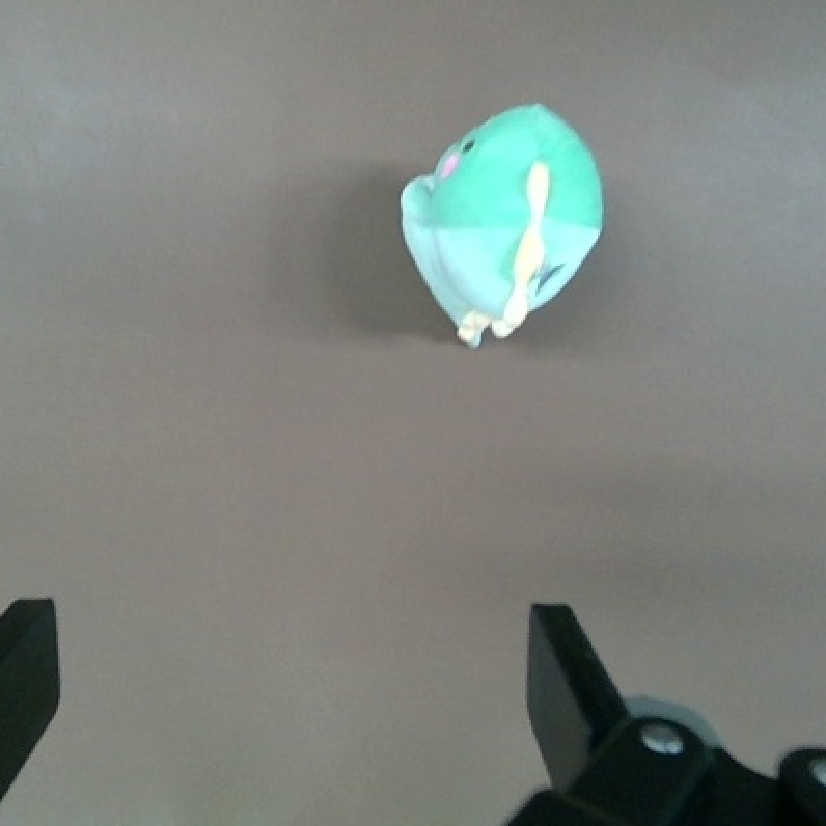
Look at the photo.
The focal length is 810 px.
the pale green plush toy lateral side vs the fingertips: right
the pale green plush toy forward distance from tips along the gripper's axis (centimeters): 30.6
gripper line to the pale green plush toy, vertical (wrist cam) (centimeters; count up as positive): +8.6
